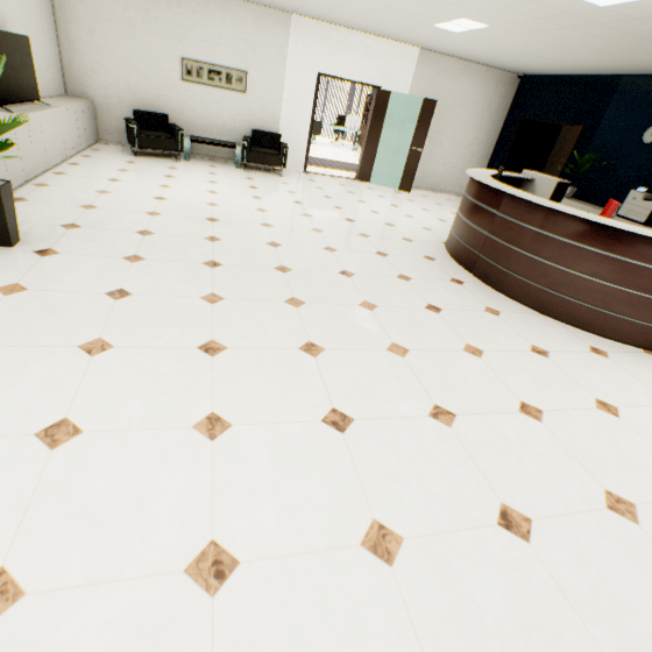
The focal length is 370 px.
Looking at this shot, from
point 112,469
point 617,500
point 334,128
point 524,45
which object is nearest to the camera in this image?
point 112,469

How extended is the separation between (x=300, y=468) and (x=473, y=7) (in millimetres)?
6238

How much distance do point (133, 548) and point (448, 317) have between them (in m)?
3.30

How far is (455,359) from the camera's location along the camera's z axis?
3192 millimetres

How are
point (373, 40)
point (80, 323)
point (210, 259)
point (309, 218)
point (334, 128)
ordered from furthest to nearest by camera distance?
point (334, 128) → point (373, 40) → point (309, 218) → point (210, 259) → point (80, 323)

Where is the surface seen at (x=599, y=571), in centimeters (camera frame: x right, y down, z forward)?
(130, 117, 180)

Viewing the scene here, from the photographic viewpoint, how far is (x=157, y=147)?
25.0 ft

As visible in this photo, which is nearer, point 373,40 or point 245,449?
point 245,449

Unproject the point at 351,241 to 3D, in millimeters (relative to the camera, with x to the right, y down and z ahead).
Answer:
(350, -1213, 5409)

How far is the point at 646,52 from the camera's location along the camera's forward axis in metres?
5.57

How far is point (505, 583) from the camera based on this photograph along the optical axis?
5.42ft

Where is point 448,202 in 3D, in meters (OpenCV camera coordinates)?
(3.13, -3.17, 9.70)

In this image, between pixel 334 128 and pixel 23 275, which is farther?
pixel 334 128

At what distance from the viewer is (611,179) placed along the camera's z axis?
24.4 feet

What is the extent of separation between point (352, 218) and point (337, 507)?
216 inches

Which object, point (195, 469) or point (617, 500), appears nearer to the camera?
point (195, 469)

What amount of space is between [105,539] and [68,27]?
9476 mm

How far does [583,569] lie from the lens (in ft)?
5.86

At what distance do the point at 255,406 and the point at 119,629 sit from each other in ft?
3.91

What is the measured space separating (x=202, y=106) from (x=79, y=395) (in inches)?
323

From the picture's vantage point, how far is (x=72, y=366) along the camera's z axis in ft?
7.40

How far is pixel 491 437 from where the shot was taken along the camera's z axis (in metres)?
2.45

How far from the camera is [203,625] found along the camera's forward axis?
4.28 feet
